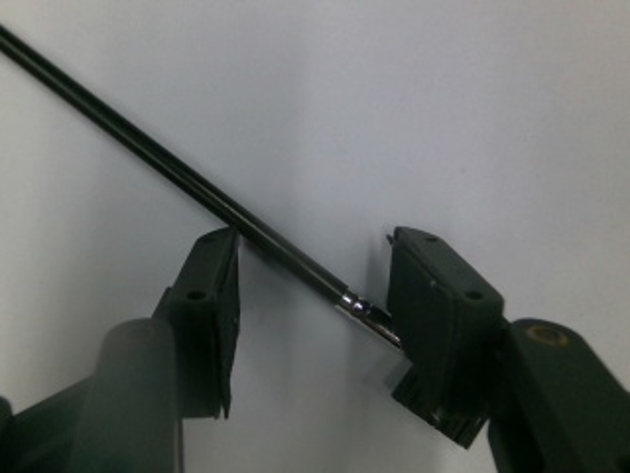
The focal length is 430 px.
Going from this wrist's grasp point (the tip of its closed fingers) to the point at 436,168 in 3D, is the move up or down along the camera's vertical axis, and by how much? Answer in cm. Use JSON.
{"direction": "up", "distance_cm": 2.3}

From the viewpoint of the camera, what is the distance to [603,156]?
11.2 cm

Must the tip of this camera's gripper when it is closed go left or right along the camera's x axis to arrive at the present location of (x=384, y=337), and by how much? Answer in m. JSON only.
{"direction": "right", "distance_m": 0.019}

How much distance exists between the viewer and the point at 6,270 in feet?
0.35

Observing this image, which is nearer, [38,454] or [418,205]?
[38,454]

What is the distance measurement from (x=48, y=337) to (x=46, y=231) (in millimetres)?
28

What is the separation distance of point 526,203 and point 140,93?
102 millimetres

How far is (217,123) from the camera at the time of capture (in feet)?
0.35

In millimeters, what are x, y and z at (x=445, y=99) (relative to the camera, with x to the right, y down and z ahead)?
(33, -34, 110)

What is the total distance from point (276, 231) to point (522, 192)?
0.205 ft

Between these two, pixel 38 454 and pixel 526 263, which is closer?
pixel 38 454

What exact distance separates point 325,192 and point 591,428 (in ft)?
0.24

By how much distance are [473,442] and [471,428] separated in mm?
15

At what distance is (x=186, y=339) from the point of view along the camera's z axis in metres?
0.06

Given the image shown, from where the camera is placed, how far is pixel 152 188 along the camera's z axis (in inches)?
4.23

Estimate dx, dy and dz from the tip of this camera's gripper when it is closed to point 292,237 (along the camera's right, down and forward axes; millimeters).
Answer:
(-5, -6, -3)

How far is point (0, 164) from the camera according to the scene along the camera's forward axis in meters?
0.11

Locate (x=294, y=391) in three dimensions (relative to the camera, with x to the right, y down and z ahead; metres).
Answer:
(-0.006, 0.040, 0.110)

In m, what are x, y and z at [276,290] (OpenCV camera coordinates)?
(-0.010, 0.014, 0.109)

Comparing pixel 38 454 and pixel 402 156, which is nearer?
pixel 38 454

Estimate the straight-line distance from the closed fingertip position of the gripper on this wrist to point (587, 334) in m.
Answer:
0.07

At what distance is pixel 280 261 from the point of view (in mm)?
107

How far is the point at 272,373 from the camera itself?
0.361ft

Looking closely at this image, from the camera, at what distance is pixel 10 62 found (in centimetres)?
10.5
